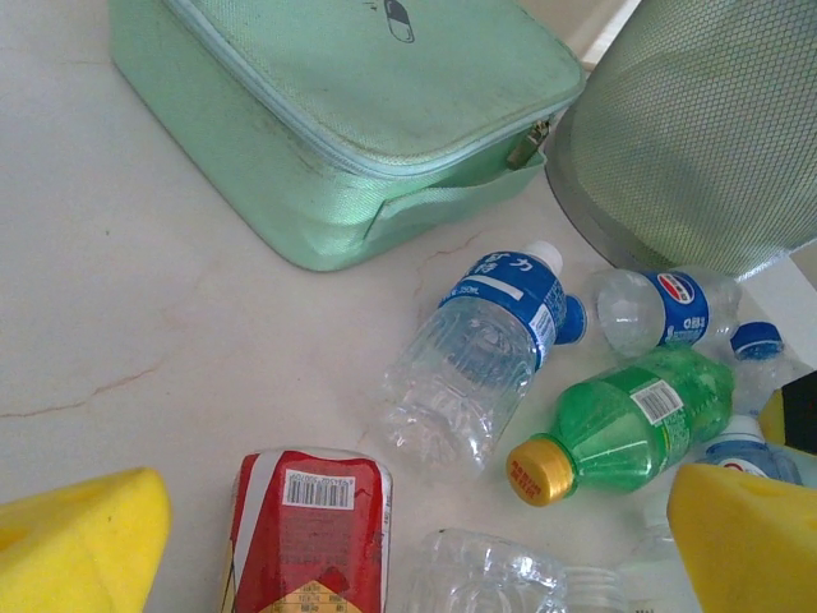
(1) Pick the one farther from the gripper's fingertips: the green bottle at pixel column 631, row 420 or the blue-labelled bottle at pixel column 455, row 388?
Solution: The green bottle
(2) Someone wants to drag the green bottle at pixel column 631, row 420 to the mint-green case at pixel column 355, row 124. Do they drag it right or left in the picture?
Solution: Left
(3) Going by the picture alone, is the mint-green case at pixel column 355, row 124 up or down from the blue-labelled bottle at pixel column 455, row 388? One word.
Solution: Up
